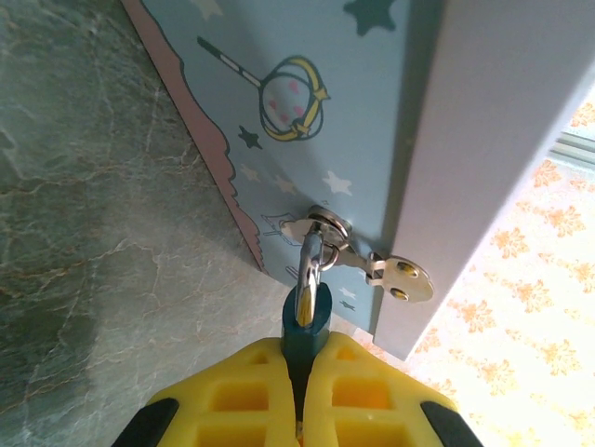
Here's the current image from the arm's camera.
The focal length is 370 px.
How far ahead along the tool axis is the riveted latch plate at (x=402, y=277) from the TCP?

around 5 mm

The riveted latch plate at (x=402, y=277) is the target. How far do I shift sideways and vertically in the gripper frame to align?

right by 25 mm, then up by 22 mm

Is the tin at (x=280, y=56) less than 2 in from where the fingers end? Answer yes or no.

no

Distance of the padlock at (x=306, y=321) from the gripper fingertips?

around 19 mm

